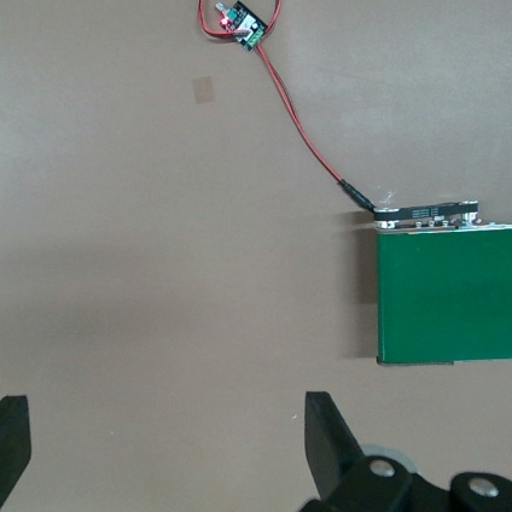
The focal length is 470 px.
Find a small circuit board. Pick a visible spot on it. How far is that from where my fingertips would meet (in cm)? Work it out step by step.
Where the fingertips would meet: at (170, 404), depth ≈ 16.4 cm
Small circuit board: at (239, 19), depth ≈ 54.5 cm
Ahead = object depth - fingertip depth = 54.5 - 16.4 = 38.1 cm
Right of the fingertips ≈ 5.7 cm
Down from the fingertips ≈ -30.5 cm
Distance = √(ahead² + right² + down²) = √(38.1² + 5.7² + (-30.5)²) = 49.1 cm
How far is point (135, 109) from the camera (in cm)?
57.7
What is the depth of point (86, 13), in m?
0.565
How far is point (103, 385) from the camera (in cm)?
63.2
